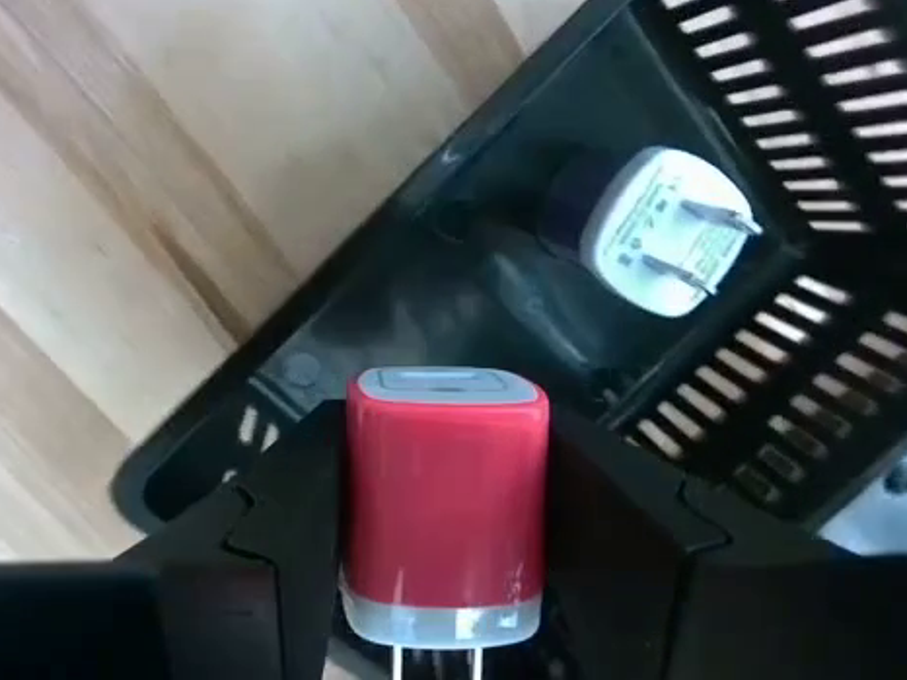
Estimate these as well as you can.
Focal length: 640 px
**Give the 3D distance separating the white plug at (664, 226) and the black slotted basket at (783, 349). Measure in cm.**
5.9 cm

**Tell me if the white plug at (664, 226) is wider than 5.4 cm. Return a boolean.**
False

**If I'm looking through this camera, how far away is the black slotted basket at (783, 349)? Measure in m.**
0.156 m

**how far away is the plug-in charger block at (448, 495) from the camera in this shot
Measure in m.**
0.083 m

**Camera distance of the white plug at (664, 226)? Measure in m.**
0.124 m

